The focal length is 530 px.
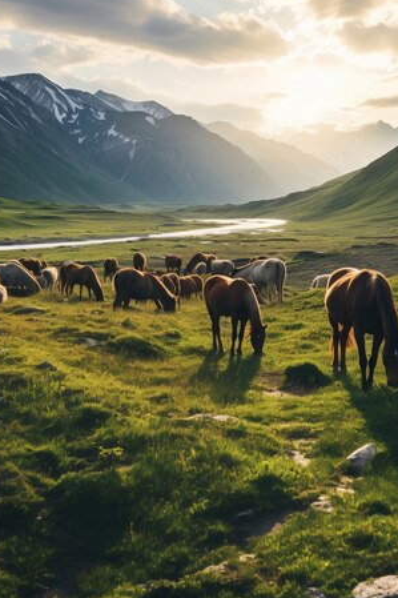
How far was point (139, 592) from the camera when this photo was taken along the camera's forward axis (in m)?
8.98

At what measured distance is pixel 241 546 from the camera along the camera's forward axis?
9977mm

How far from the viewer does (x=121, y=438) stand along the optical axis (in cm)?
1349

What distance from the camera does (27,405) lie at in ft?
49.7

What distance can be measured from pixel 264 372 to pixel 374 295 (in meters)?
5.58

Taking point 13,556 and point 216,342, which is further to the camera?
point 216,342

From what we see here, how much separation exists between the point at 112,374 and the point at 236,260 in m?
49.3

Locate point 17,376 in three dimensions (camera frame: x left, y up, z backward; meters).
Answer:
(5.56, -2.36, -16.78)

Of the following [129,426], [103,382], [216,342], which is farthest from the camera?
[216,342]

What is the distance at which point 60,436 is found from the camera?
13805 mm

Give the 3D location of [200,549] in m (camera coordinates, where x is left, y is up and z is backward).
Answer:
(-0.03, -4.55, -9.99)

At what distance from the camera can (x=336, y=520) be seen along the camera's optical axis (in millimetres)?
10327

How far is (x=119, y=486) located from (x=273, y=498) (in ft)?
10.6

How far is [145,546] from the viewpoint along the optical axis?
10015 millimetres

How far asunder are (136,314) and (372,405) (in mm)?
17613

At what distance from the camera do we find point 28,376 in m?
16.8

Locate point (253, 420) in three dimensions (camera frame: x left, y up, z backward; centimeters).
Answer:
(-157, -345, -1540)

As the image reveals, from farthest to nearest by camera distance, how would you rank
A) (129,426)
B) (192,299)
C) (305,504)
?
(192,299), (129,426), (305,504)

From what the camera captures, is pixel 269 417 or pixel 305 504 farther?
pixel 269 417

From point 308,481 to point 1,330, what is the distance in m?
16.6

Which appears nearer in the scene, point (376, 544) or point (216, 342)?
point (376, 544)

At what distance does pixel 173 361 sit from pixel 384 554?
13287 mm

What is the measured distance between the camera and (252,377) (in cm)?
1952
